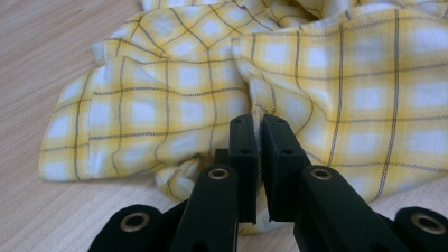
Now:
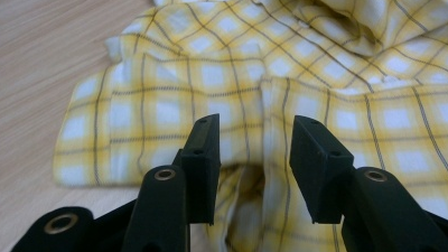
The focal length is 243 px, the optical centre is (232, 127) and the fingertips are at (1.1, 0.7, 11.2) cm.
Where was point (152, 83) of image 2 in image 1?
[130, 84]
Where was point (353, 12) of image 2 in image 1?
[321, 12]
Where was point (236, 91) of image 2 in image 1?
[210, 91]
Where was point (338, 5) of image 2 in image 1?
[309, 3]
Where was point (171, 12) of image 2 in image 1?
[156, 17]
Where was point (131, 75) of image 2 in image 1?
[111, 77]
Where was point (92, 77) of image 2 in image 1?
[77, 80]
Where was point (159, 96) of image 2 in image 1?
[136, 96]
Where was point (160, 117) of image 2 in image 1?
[136, 115]
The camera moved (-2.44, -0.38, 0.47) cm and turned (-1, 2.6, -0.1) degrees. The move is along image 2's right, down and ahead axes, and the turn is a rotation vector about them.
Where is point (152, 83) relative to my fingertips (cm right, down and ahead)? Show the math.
In image 1: (130, 84)
Lens distortion: small
Corrected for the turn = (130, 84) rotated by (1, -2.6, 0.1) degrees = (116, 78)
Disparity in x = 116 − 152 = -36 px
Pixels from centre = 116 − 232 = -116 px
Depth = (focal length × move right − pixels from centre × move ahead) / disparity = (243 × (-2.44) − (-116) × 0.47) / (-36) = (-592.92 − (-54.52)) / (-36) = -538.4 / (-36) = 15.0 cm
Right of the camera = (x − centre x) × depth / focal length = (152 − 232) × 15.0 / 243 = -4.9 cm
Down from the camera = (y − centre y) × depth / focal length = (83 − 127) × 15.0 / 243 = -2.7 cm
From the fingertips = (right, down, depth) − fingertips = (-4.9, -2.7, 15.0) − (1.1, 0.7, 11.2) = (-6.0, -3.4, 3.8) cm
Is that point where the fingertips would close? no
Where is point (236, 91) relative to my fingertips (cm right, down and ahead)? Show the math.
In image 1: (210, 91)
Lens distortion: small
Corrected for the turn = (210, 91) rotated by (1, -2.6, 0.1) degrees = (199, 86)
Disparity in x = 199 − 236 = -37 px
Pixels from centre = 199 − 232 = -33 px
Depth = (focal length × move right − pixels from centre × move ahead) / disparity = (243 × (-2.44) − (-33) × 0.47) / (-37) = (-592.92 − (-15.51)) / (-37) = -577.41 / (-37) = 15.6 cm
Right of the camera = (x − centre x) × depth / focal length = (236 − 232) × 15.6 / 243 = 0.3 cm
Down from the camera = (y − centre y) × depth / focal length = (91 − 127) × 15.6 / 243 = -2.3 cm
From the fingertips = (right, down, depth) − fingertips = (0.3, -2.3, 15.6) − (1.1, 0.7, 11.2) = (-0.8, -3.0, 4.4) cm
Is that point where the fingertips would close? no
